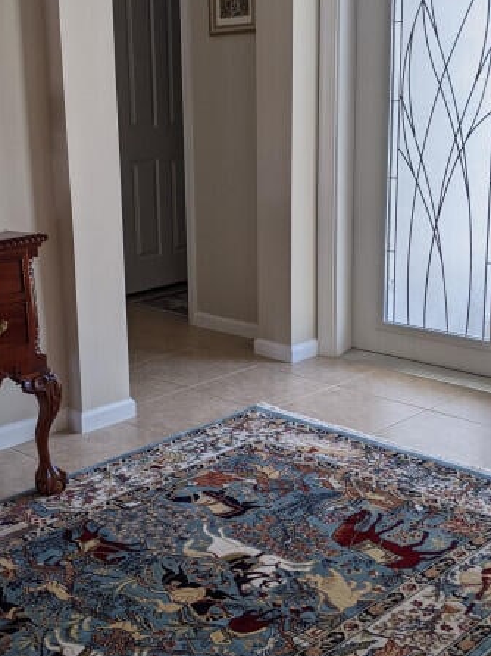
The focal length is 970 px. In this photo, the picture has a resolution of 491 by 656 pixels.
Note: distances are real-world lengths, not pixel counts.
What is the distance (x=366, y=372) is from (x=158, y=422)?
1088 mm

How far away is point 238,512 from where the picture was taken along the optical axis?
3.06m

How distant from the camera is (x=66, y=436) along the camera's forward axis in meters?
3.76

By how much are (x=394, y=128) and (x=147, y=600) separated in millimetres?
2592

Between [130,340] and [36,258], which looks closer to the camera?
[36,258]

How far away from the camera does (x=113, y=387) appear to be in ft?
12.7

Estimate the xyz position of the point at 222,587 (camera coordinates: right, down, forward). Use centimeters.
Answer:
(-6, 70, 263)

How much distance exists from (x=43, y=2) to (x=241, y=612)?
226cm

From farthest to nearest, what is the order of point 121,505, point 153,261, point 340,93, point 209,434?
point 153,261
point 340,93
point 209,434
point 121,505

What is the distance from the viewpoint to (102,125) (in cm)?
362

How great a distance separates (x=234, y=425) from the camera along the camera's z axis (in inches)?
150

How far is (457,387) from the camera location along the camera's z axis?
4200 mm

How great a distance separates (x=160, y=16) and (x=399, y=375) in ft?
9.62

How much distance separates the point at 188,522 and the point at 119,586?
16.1 inches

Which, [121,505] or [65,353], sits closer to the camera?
[121,505]

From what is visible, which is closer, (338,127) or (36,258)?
(36,258)

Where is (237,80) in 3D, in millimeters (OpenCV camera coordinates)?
(-41, -1236, 4795)

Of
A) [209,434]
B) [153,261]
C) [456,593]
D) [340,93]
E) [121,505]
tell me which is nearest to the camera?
[456,593]

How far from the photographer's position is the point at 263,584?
2642 mm

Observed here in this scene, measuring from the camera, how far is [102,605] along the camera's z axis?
2538 mm

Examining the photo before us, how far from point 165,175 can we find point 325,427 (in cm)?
290

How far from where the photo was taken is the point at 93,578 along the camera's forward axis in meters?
2.66

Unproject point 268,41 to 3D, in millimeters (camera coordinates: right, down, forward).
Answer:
(104, -1310, 4404)
